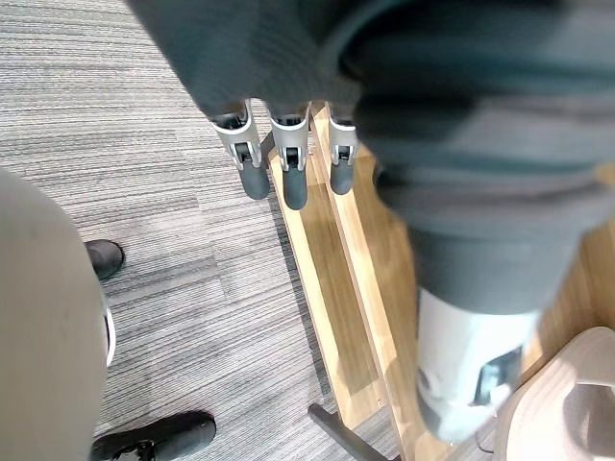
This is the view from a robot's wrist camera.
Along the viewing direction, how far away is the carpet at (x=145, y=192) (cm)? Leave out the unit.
50.7
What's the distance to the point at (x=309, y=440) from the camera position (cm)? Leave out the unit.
62.1
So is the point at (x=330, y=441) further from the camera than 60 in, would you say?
Nope.
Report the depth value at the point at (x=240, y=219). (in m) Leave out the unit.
0.586
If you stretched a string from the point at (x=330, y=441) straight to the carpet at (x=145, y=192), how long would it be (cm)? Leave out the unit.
64.0
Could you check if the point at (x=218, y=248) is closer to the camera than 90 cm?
Yep.
